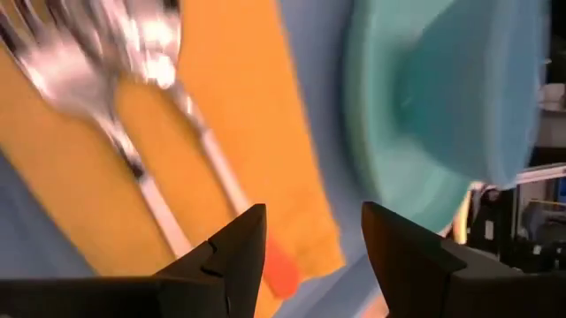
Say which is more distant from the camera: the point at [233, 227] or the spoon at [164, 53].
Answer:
The spoon at [164, 53] is further.
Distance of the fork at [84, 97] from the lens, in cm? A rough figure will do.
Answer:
The fork at [84, 97] sits about 10 cm away.
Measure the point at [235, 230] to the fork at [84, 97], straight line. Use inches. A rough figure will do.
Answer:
Somewhere around 3 in.
